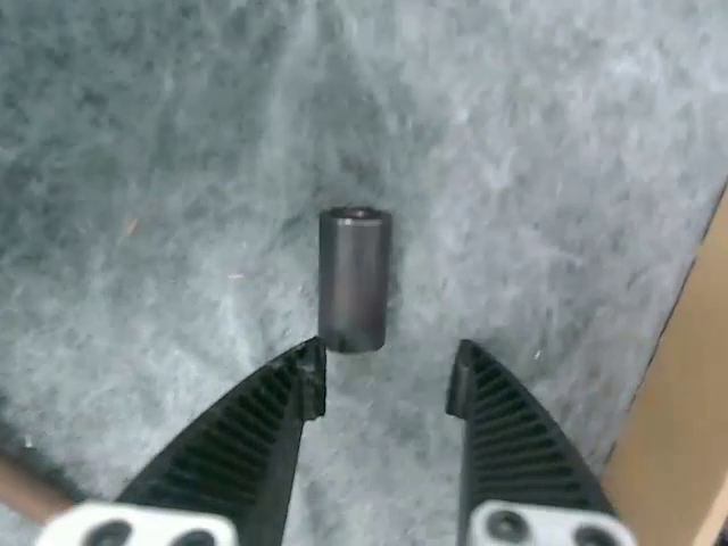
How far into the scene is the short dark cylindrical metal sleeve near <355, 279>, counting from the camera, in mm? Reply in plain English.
That's 135 mm.
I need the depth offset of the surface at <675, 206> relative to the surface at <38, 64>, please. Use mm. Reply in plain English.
I'd say 37 mm.
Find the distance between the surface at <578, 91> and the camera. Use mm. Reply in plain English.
Roughly 145 mm from the viewpoint.
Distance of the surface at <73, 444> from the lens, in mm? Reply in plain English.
I'd estimate 145 mm.
